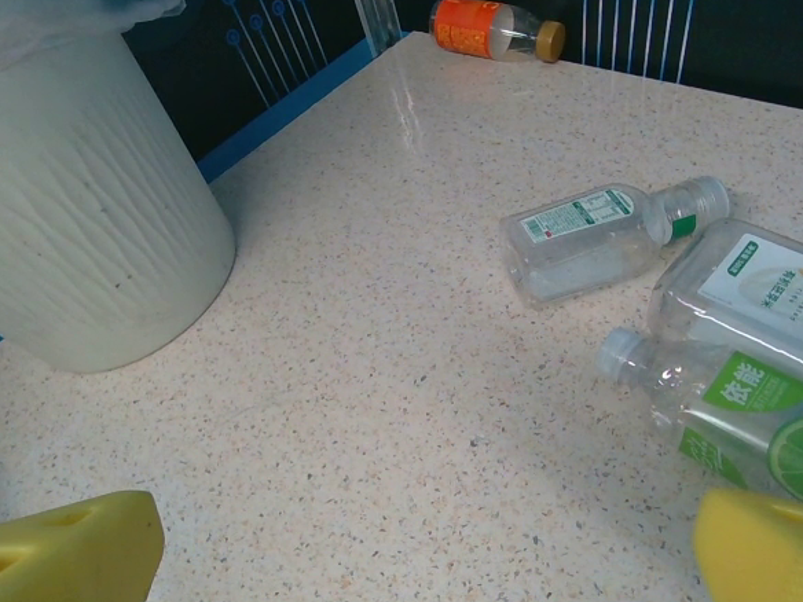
Operator: How far back from the lens is the green label at column 695, row 446?
[A] 55.2 cm
[B] 28.8 cm
Robot: [B]
Operator: distance from fingertips to the lime label at column 747, row 386?
[A] 68.9 cm
[B] 15.3 cm
[C] 25.3 cm
[D] 41.7 cm
Robot: [C]
Operator: Please say if the white label at column 787, row 290 is on the left or right of the tool.
[A] right
[B] left
Robot: [A]
Operator: Along the gripper's forward direction, how far do the fingertips have left to the white label at column 787, row 290?
[A] 42.1 cm
[B] 21.9 cm
Robot: [B]
Operator: What is the depth gap between the gripper fingertips and the white cap at column 622, row 342, along the approach direction only?
[A] 12.2 cm
[B] 21.9 cm
[C] 39.2 cm
Robot: [B]
